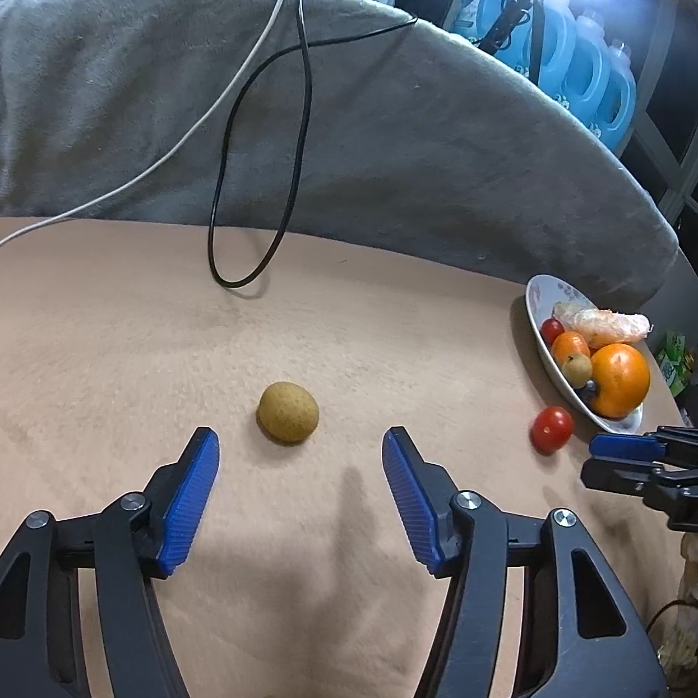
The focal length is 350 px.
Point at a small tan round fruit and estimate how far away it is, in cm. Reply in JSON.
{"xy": [289, 419], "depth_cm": 14.1}
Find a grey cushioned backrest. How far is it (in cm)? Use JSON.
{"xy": [252, 112], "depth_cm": 18.1}
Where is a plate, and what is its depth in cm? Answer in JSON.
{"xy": [541, 295], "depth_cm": 26.8}
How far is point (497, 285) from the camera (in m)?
0.298
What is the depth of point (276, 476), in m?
0.141
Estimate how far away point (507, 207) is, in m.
0.240
